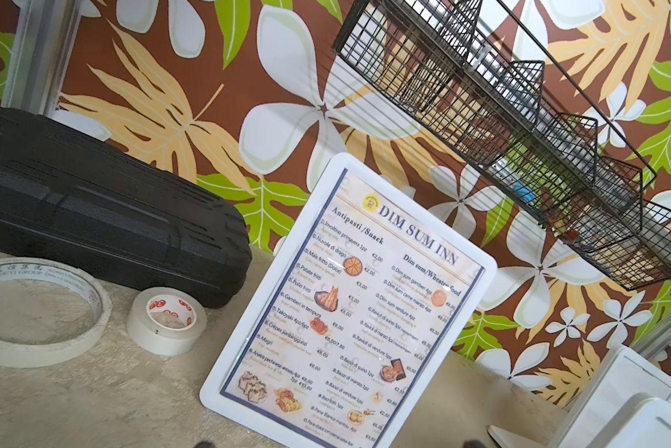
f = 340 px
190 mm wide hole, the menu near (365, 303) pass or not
yes
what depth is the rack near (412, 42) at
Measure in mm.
Maybe 469 mm.
